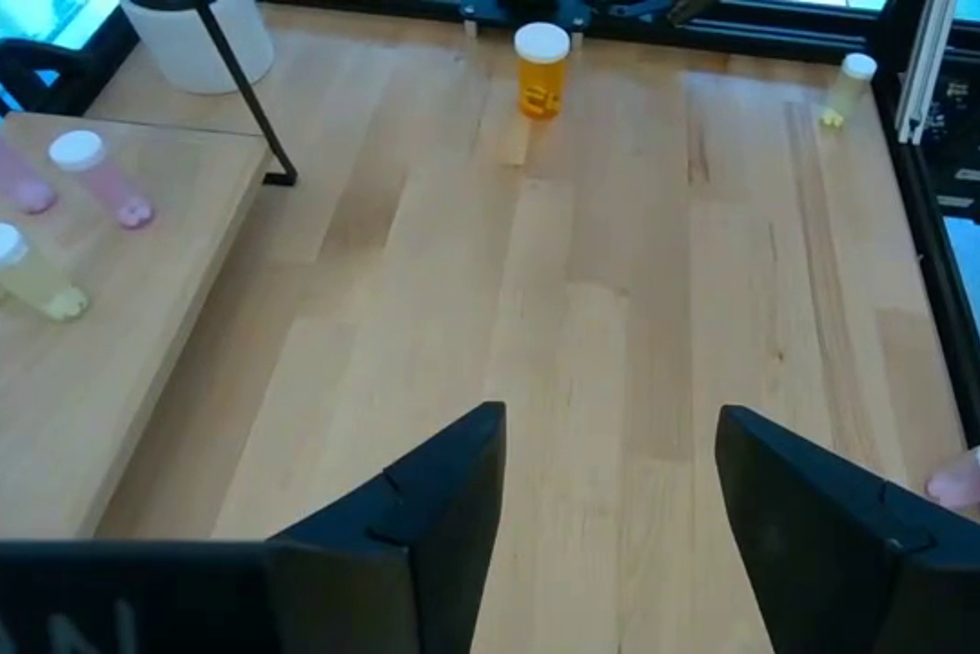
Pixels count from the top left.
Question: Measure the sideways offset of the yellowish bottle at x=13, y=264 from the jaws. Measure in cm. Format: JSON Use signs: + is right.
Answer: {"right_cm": -29.9}

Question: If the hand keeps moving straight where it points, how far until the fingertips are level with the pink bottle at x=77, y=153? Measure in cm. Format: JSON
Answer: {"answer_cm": 25.2}

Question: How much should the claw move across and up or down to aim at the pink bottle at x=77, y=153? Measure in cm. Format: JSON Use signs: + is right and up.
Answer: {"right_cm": -29.0, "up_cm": 3.8}

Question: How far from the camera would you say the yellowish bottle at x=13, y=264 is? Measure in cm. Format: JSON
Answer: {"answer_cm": 30.5}

